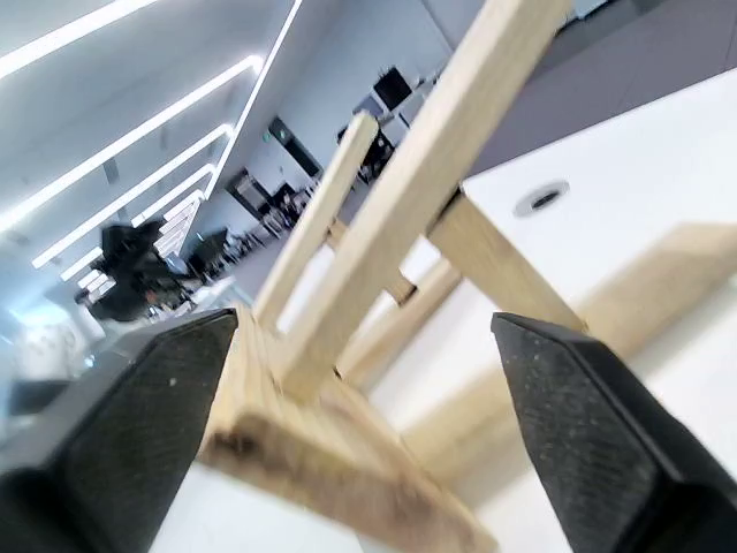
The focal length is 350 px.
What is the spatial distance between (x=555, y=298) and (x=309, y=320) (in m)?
0.11

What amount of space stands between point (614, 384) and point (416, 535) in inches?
4.37

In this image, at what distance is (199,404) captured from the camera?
0.08m

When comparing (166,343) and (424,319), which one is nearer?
(166,343)

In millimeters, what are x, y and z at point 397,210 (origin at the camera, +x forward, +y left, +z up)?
(123, -11, 30)

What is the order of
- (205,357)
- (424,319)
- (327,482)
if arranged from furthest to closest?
(424,319) → (327,482) → (205,357)

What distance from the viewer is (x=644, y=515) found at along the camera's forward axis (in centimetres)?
5.0

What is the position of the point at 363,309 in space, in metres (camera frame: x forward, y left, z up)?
(0.131, 0.002, -0.005)

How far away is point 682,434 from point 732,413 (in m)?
0.13

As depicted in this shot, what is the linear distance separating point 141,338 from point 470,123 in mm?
117

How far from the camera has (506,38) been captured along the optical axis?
0.12m

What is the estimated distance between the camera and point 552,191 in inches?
14.09

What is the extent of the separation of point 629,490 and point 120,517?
0.08 metres

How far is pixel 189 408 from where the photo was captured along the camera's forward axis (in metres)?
0.08

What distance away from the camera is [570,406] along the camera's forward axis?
2.59 inches

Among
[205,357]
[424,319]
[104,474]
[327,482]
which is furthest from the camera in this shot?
[424,319]

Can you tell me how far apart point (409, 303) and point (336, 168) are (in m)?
0.14

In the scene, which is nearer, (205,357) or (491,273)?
(205,357)

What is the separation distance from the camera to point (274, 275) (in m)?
0.29

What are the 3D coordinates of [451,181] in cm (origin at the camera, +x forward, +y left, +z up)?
(12.4, -3.0, 4.1)

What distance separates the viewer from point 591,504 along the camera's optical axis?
0.06 metres

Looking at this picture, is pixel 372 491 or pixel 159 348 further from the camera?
pixel 372 491

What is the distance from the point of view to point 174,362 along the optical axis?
2.81 inches
